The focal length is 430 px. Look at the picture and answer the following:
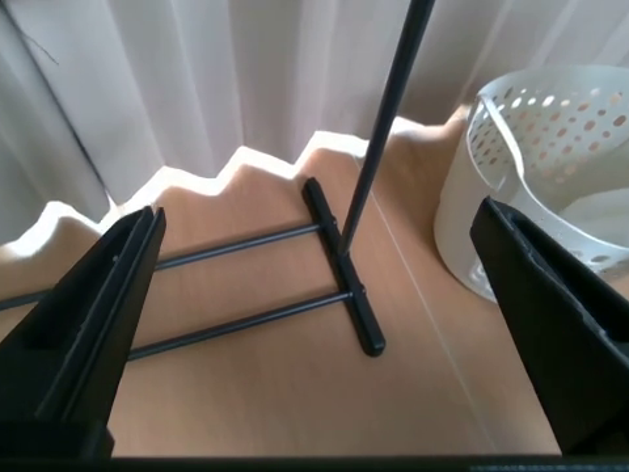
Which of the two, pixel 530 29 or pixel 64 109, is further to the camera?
pixel 530 29

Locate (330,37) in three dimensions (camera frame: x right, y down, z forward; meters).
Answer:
(0.031, -0.386, 0.834)

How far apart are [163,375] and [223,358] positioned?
0.114 m

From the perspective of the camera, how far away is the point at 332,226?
93.7 cm

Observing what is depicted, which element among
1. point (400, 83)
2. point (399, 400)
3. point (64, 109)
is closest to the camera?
point (400, 83)

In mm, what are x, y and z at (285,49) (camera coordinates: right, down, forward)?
(-53, -331, 756)

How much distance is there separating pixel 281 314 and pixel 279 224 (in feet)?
0.710

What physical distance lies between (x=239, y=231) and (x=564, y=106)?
0.703 metres

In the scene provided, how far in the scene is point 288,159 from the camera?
1.014 metres

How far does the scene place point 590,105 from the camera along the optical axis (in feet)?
2.800

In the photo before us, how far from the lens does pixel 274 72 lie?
2.628 feet

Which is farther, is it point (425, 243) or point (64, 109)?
point (425, 243)

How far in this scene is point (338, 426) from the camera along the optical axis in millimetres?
754

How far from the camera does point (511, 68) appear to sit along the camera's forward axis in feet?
3.367

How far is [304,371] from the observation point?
0.799 metres

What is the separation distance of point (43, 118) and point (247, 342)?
0.517 meters

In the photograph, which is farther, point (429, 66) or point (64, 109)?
point (429, 66)

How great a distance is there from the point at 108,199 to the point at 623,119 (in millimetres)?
1035

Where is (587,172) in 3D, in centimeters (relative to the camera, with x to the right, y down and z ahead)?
(57.3, -13.4, 93.5)

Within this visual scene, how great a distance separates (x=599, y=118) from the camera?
86.6 centimetres

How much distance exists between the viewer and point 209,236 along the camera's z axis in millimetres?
932

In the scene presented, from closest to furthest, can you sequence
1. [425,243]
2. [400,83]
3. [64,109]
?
[400,83] < [64,109] < [425,243]

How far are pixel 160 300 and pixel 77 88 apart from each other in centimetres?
41.9
